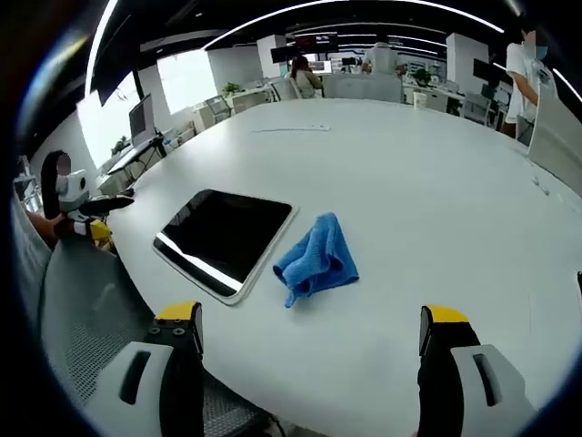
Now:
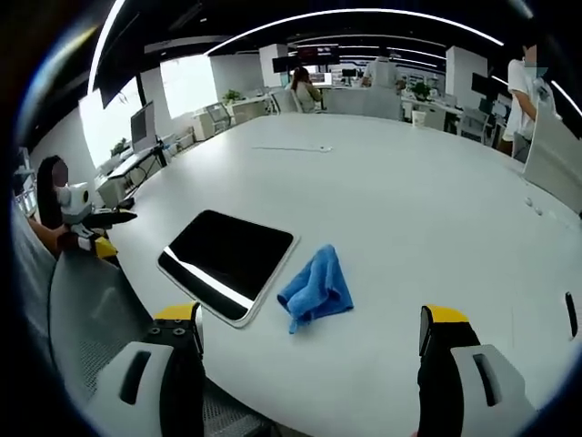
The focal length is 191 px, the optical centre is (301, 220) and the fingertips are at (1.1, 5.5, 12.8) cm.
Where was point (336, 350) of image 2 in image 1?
[339, 329]
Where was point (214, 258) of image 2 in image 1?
[209, 234]
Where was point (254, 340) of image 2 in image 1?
[248, 318]
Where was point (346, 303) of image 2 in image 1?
[349, 273]
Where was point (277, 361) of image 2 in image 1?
[272, 342]
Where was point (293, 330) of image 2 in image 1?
[289, 304]
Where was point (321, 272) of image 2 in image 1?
[321, 239]
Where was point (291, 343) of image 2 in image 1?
[288, 320]
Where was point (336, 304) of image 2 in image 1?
[338, 274]
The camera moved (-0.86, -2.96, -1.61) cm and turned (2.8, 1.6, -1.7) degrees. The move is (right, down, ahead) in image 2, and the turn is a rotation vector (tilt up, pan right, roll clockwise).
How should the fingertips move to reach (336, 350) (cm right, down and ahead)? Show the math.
In image 1: (339, 329)
Lens distortion: too large to triangulate
Depth by eye ≈ 16.4 cm
Right of the camera ≈ 3.7 cm
Down from the camera ≈ 13.6 cm
From the fingertips = (right, down, depth) - fingertips = (3.7, 13.6, 16.4) - (1.1, 5.5, 12.8) = (2.6, 8.1, 3.6) cm
Between the fingers? no
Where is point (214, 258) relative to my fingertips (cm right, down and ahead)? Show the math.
In image 1: (209, 234)
Lens distortion: too large to triangulate
Depth by eye ≈ 27.1 cm
Right of the camera ≈ -13.5 cm
Down from the camera ≈ 5.8 cm
From the fingertips = (right, down, depth) - fingertips = (-13.5, 5.8, 27.1) - (1.1, 5.5, 12.8) = (-14.6, 0.3, 14.3) cm
Between the fingers? no
